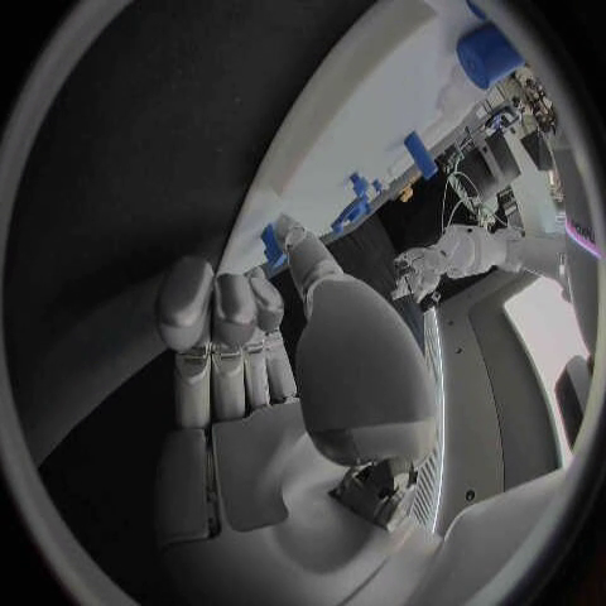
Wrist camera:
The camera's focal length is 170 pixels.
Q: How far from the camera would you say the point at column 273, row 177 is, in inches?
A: approximately 3.2 in
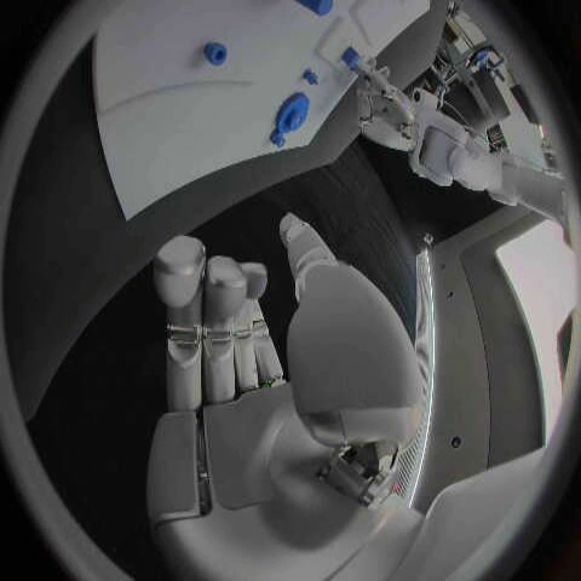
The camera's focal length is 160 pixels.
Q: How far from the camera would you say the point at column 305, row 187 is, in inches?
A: approximately 40.5 in
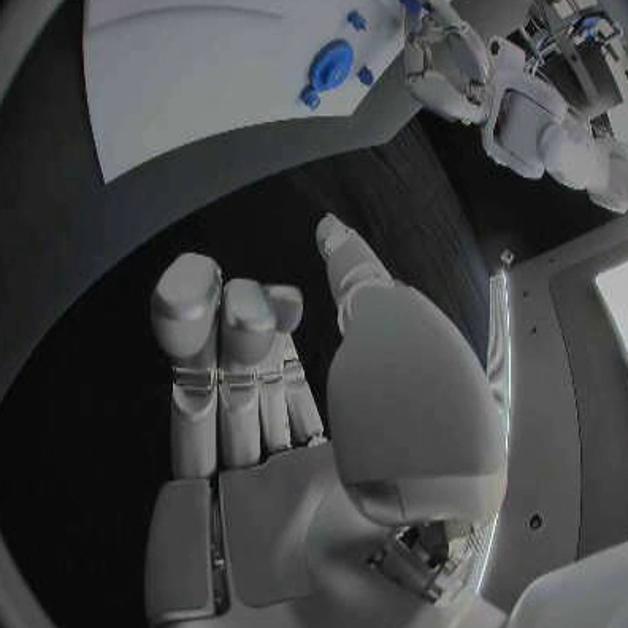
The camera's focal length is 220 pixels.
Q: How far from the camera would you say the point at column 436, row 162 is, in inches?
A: approximately 73.4 in
